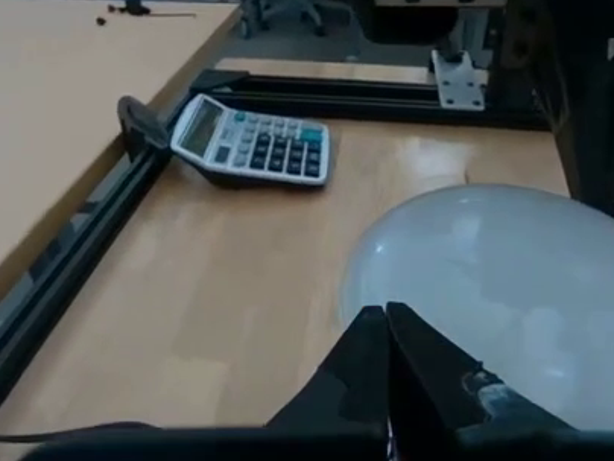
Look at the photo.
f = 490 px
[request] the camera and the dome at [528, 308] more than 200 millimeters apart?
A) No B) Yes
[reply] A
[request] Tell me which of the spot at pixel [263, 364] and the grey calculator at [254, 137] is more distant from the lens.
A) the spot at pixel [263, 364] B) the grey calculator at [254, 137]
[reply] B
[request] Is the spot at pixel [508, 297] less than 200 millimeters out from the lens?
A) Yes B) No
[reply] A
